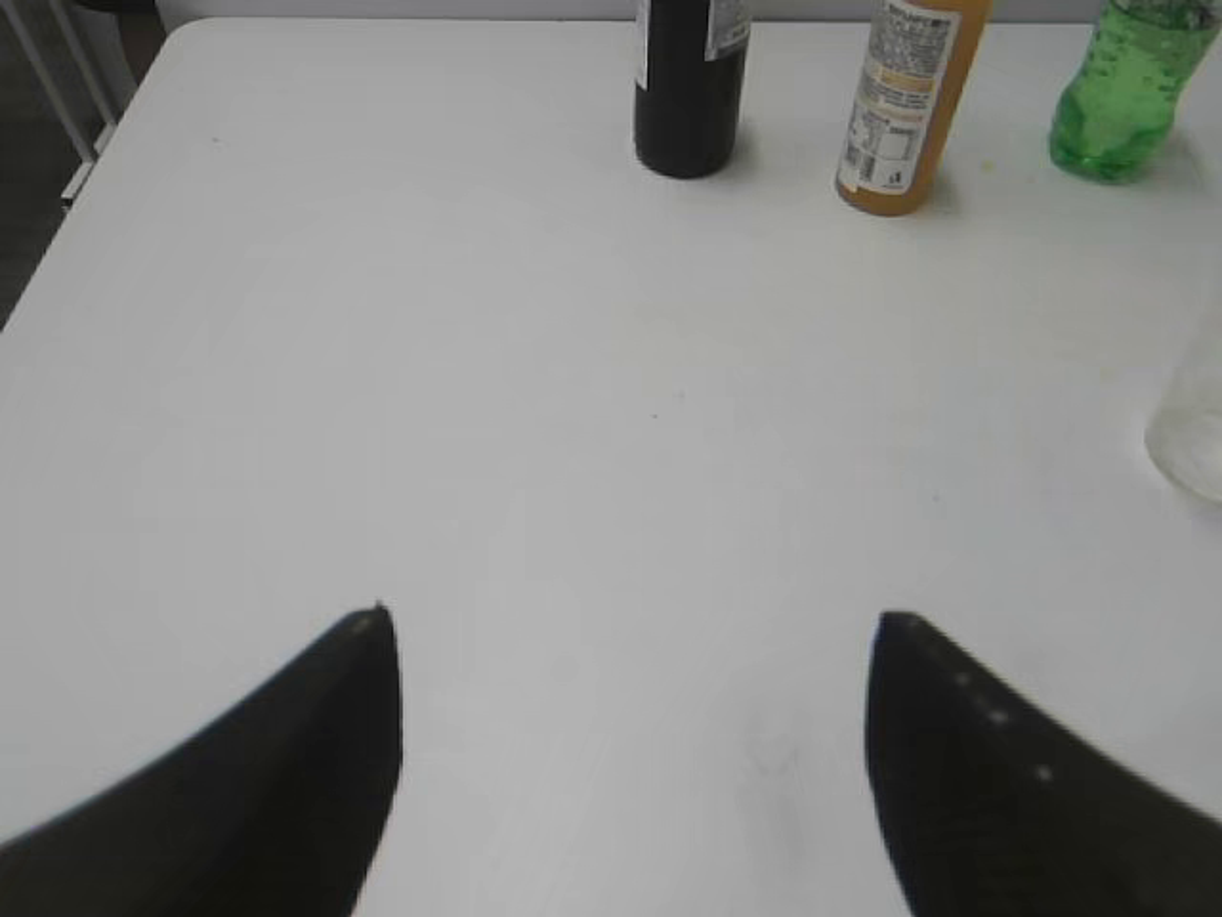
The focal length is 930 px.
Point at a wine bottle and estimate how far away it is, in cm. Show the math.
Position in the image: (690, 81)
Edges: (633, 87), (740, 90)
Size in pixels = √((740 - 633)² + (90 - 87)²) = 107 px
Actual size ≈ 5.9 cm
Distance = focal length · actual size / size in pixels = 930 · 5.9 / 107 = 51.3 cm
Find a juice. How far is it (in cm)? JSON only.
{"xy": [909, 96], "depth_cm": 47.3}
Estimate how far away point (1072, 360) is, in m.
0.46
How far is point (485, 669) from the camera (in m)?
0.35
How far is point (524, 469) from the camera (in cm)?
41.5
